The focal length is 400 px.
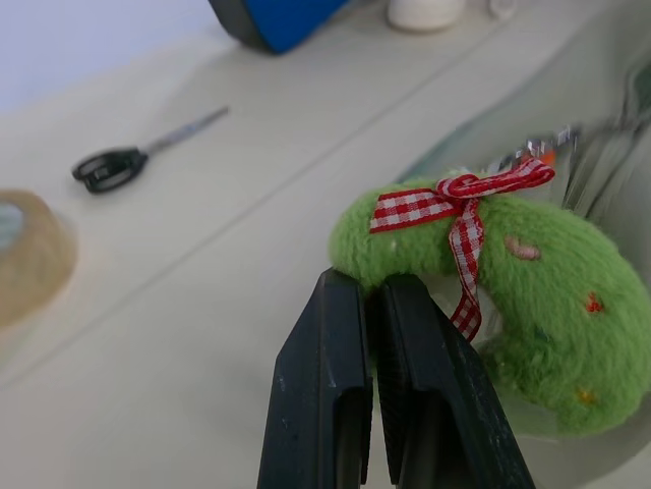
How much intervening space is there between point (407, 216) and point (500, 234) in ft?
0.062

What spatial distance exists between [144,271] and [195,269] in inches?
1.53

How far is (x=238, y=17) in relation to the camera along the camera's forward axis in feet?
1.586

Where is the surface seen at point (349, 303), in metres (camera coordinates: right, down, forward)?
(0.004, 0.010, 0.073)

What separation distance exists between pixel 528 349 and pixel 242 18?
51.6 centimetres

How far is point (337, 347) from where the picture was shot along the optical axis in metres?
0.065

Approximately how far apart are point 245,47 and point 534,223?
55.1cm

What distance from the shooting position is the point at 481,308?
0.082 m

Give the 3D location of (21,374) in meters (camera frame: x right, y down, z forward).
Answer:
(-0.190, 0.080, 0.247)

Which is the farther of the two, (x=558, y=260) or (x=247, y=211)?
(x=247, y=211)

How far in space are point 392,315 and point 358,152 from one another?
313 mm

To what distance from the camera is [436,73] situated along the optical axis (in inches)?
17.81

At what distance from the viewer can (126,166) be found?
0.369 m

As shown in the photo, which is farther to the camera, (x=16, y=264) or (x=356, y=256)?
(x=16, y=264)

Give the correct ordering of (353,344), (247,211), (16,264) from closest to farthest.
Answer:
(353,344) → (16,264) → (247,211)

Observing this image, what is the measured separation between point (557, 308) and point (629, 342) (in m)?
0.012

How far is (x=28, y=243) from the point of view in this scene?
0.268m

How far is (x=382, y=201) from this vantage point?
3.43 inches

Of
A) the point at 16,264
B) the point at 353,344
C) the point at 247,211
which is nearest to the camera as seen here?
the point at 353,344

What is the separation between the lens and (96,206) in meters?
0.349

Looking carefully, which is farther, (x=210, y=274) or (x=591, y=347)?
(x=210, y=274)

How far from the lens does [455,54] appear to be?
48.1cm

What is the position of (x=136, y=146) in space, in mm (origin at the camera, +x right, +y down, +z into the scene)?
(-193, -102, 406)
